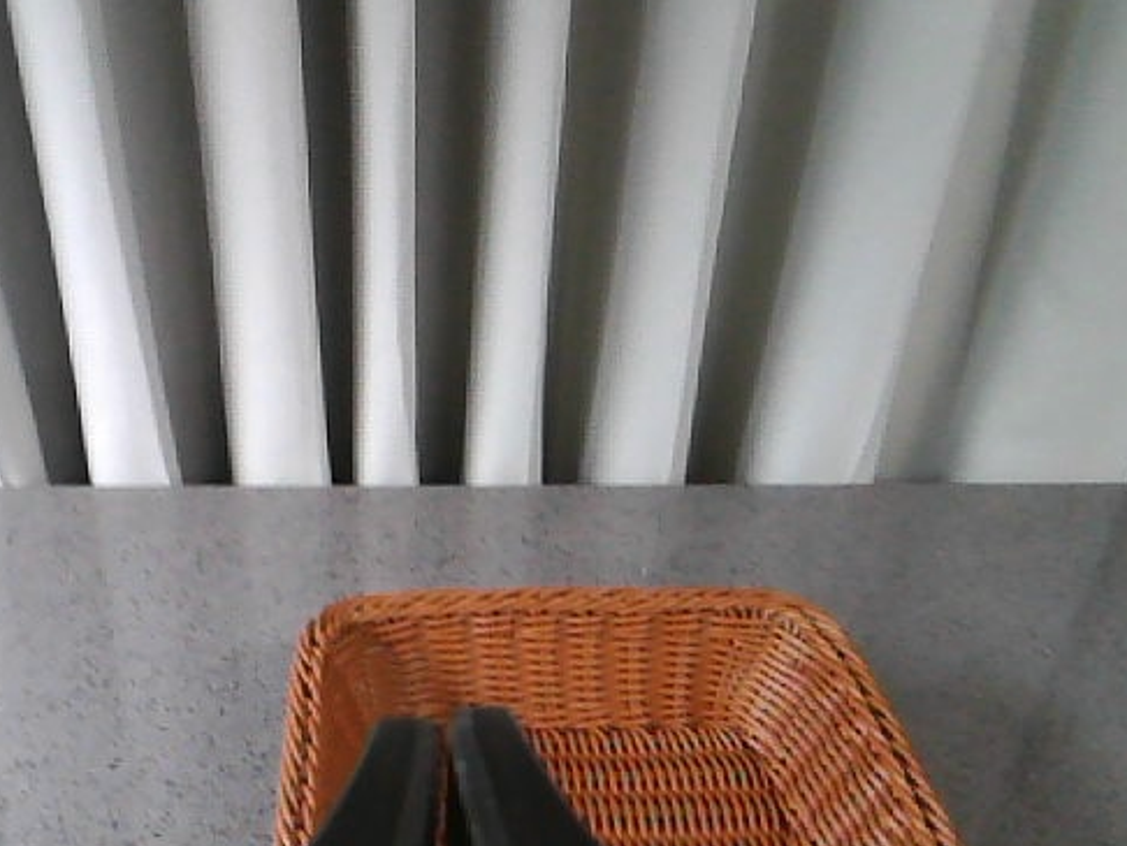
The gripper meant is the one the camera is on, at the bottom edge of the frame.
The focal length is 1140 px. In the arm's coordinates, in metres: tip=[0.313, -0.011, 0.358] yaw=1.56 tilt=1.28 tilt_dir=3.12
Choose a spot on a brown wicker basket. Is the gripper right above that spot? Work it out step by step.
Brown wicker basket: pixel (715, 728)
Going straight down, the gripper lands: below the image
Offset right in the image: about 0.145 m
Offset up in the image: about 0.285 m
Image right, in the arm's axes = (cos(yaw), sin(yaw)) = (cos(1.56), sin(1.56)) = (0.011, 1.000)
Image up, in the arm's axes = (-sin(yaw), cos(yaw)) = (-1.000, 0.011)
Move = offset right * image right + offset up * image up = 0.145 * (0.011, 1.000) + 0.285 * (-1.000, 0.011) = (-0.283, 0.148) m
New position = tip + move = (0.313, -0.011) + (-0.283, 0.148) = (0.030, 0.137) m
Length of the move = sqrt((-0.283)^2 + 0.148^2) = 0.319 m
Lined up (within 0.02 m)? 0.319 >= 0.02, so no
